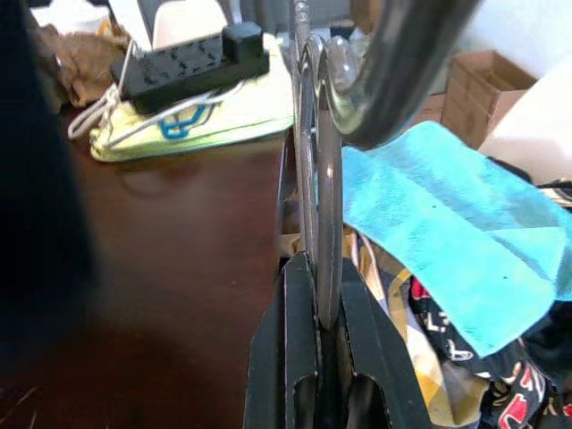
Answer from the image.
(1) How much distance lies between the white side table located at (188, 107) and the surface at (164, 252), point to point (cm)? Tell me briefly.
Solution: I don't see a white side table.
